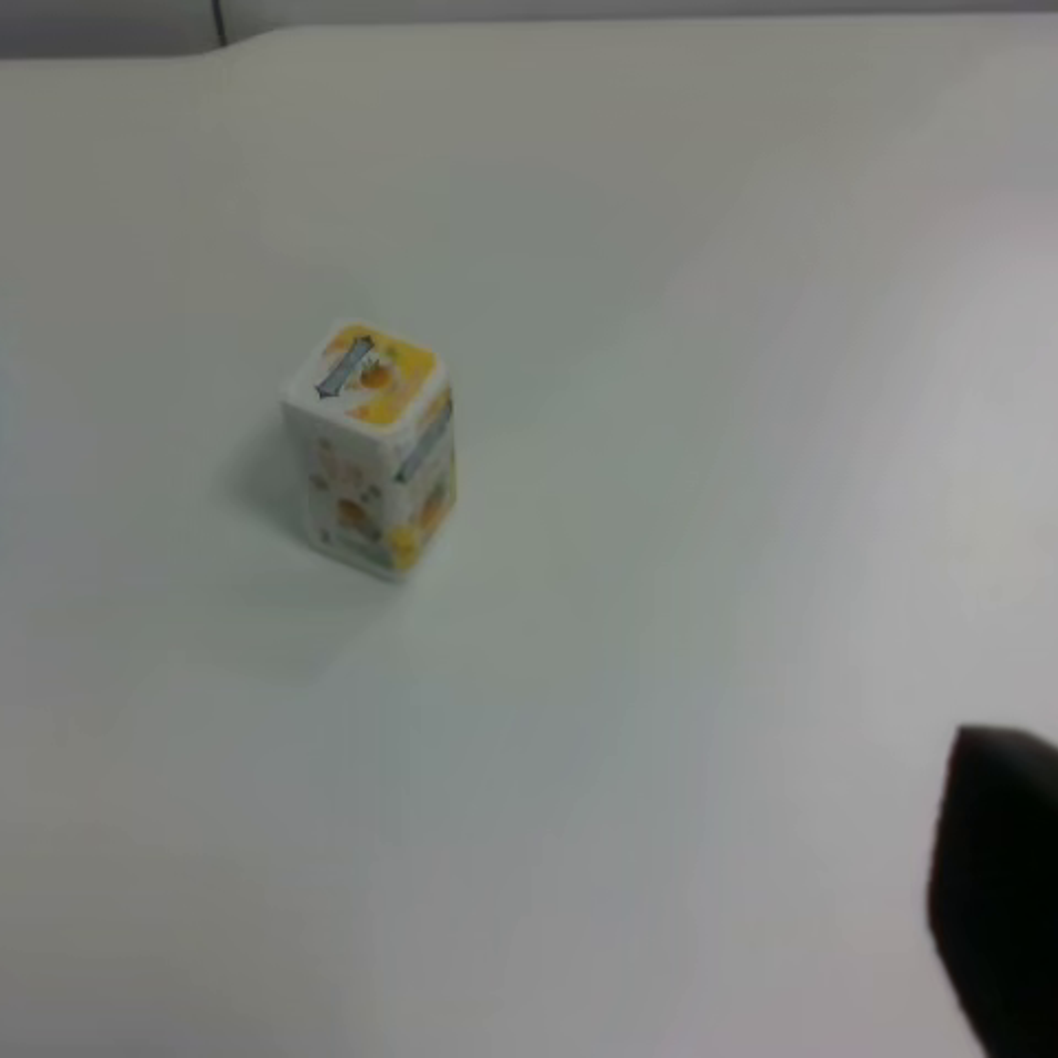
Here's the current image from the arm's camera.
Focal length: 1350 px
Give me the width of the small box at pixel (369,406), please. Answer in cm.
~5 centimetres
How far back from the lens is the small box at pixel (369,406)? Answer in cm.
~39 centimetres
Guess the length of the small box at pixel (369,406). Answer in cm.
~8 centimetres
